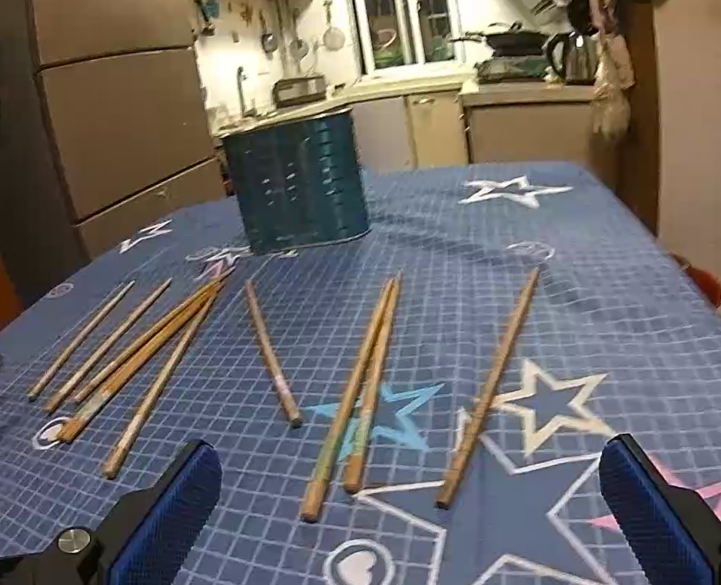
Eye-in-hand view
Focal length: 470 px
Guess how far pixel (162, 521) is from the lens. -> 8.1 centimetres
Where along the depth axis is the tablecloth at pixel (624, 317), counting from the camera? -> 27.7 centimetres
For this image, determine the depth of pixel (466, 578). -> 15.0 centimetres
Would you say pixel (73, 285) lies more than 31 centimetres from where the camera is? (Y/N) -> Y
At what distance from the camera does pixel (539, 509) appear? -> 17.0 centimetres
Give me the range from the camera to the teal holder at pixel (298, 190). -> 49.8 centimetres
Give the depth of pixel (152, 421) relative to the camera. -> 28.0 centimetres
